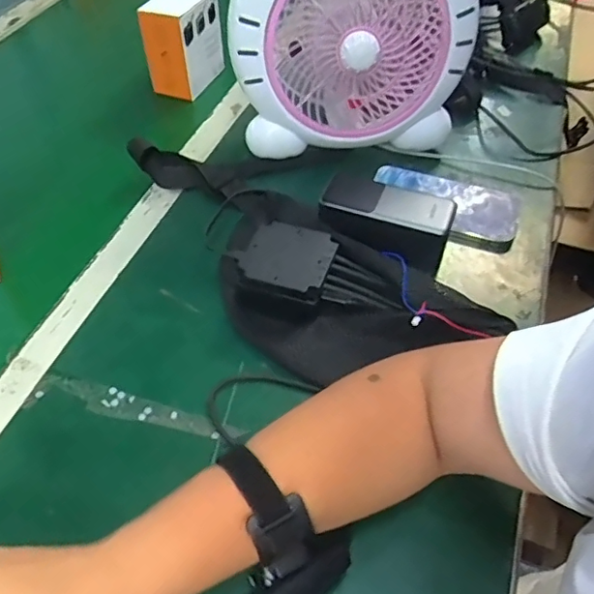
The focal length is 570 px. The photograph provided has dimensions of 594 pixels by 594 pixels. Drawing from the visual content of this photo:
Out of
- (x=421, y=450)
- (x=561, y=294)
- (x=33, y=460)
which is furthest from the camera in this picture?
(x=561, y=294)

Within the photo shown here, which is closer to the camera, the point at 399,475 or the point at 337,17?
the point at 399,475

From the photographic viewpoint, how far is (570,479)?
28.8cm

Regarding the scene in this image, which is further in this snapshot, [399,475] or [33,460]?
[33,460]

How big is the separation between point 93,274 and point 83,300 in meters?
0.032

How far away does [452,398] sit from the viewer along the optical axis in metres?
0.364

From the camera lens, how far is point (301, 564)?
0.350 meters

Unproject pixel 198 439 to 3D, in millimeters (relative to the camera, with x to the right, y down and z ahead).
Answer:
(-78, 113, 451)

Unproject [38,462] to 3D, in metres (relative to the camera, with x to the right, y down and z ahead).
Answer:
(-0.200, 0.128, 0.439)

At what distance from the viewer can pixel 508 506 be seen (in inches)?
16.16

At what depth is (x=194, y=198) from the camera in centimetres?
63.2

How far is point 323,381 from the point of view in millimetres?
480

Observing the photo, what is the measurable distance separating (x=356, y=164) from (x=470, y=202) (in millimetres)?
154

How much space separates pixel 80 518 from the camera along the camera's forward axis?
1.363ft

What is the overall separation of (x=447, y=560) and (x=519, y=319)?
23.8cm

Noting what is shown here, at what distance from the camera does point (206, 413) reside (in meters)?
0.470

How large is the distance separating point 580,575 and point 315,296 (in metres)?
0.291

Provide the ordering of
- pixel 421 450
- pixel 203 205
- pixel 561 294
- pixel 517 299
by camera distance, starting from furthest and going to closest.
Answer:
pixel 561 294
pixel 203 205
pixel 517 299
pixel 421 450

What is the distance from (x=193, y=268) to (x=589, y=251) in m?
0.565

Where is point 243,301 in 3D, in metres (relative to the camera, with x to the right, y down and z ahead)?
(-0.050, 0.004, 0.530)

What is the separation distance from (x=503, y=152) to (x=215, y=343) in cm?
42.5

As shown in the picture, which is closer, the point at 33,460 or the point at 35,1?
the point at 33,460

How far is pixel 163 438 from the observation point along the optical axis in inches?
17.91
